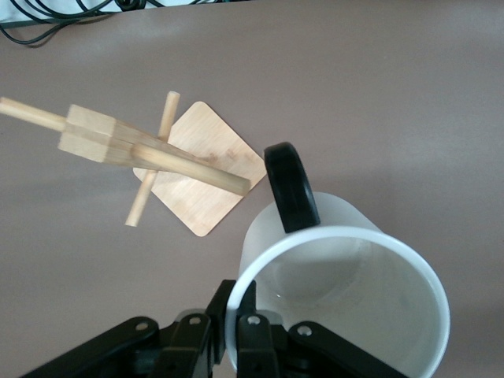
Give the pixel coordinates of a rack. <157, 157>
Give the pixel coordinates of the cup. <346, 308>
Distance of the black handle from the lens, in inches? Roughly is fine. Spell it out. five inches
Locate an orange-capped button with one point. orange-capped button not found
